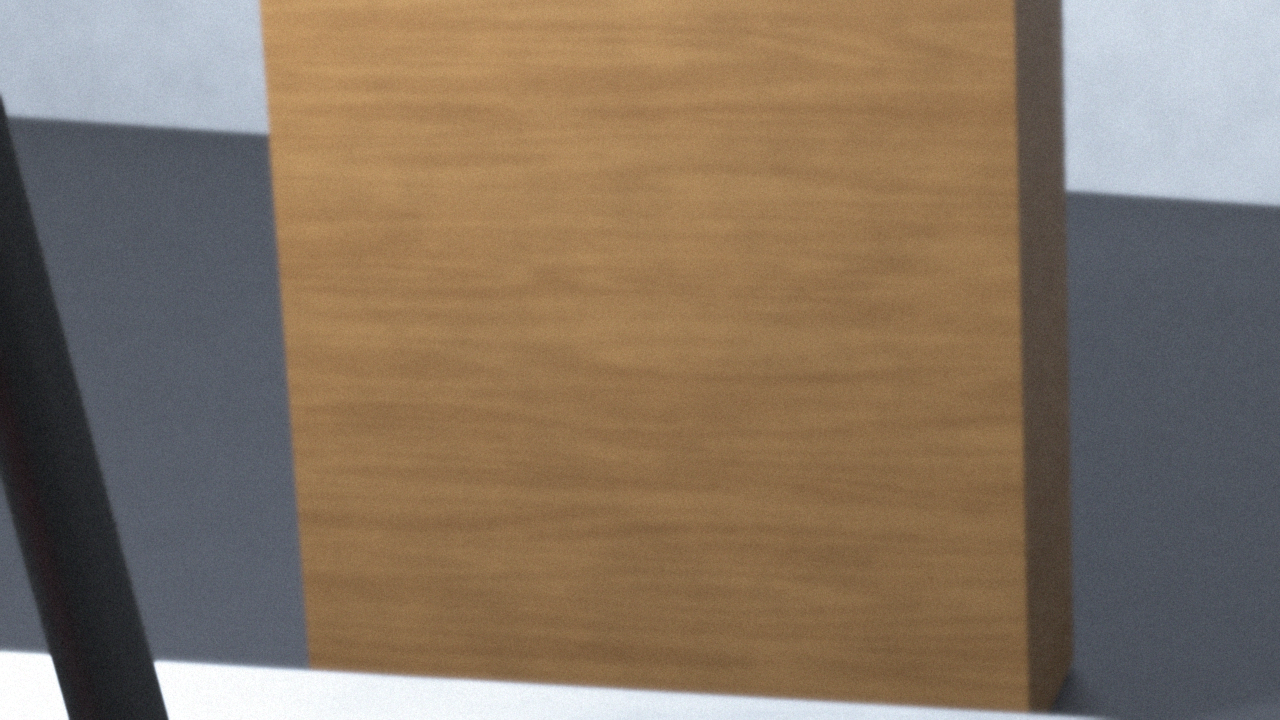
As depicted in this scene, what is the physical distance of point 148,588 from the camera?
300.1 centimetres

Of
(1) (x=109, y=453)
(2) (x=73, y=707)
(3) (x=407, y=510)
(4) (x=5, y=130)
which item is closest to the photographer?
(4) (x=5, y=130)

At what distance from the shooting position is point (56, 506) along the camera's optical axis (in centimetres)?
45.1

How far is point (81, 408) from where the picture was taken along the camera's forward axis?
45.1cm

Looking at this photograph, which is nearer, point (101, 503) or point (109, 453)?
point (101, 503)

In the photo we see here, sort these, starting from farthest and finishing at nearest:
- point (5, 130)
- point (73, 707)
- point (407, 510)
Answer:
point (407, 510)
point (73, 707)
point (5, 130)

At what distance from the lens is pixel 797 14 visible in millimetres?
2479

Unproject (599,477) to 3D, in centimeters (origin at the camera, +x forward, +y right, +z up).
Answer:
(261.1, -2.8, -8.1)

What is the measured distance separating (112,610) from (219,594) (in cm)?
254.0

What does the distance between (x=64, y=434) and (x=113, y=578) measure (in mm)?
20

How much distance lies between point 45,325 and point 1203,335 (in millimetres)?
3165

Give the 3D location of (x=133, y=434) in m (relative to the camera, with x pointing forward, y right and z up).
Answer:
(3.407, -0.454, -0.067)

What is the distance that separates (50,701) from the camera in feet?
3.27

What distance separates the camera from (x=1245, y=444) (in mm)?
3225

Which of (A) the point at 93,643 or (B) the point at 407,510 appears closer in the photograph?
(A) the point at 93,643

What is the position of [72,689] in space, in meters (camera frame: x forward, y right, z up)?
(0.462, -0.069, -0.040)

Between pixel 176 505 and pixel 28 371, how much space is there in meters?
2.78

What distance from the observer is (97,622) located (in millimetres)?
458

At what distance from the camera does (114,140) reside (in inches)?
180.76

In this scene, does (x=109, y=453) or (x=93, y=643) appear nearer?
(x=93, y=643)

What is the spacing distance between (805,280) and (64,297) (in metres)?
1.52

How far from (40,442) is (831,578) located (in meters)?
2.15

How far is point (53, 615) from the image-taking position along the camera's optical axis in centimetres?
45.8
